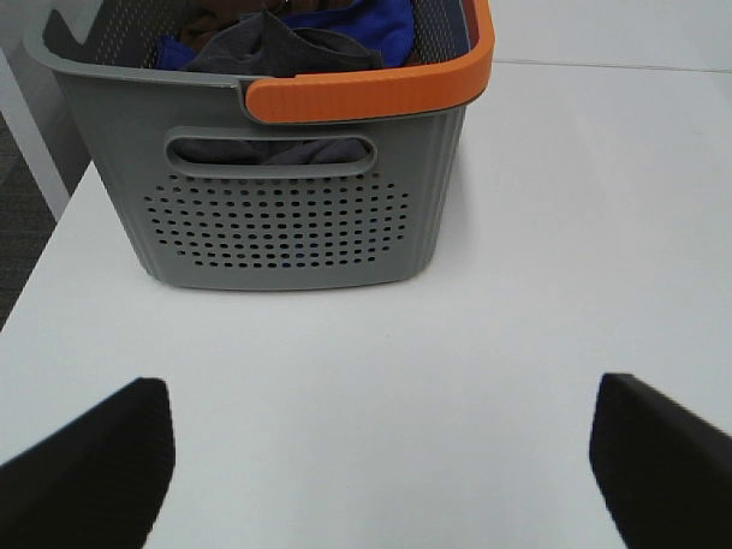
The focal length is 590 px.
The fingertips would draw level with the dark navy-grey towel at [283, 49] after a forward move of 0.403 metres.
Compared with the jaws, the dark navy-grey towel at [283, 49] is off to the left.
